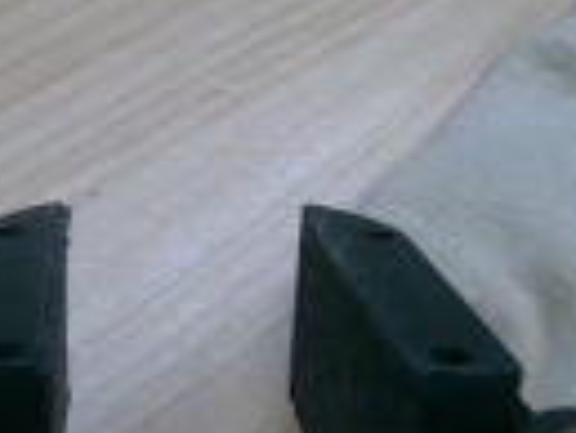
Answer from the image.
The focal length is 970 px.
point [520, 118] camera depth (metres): 0.194
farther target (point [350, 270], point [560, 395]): point [560, 395]
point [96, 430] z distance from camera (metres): 0.147
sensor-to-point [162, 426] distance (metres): 0.149
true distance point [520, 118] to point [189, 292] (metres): 0.073
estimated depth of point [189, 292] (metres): 0.163
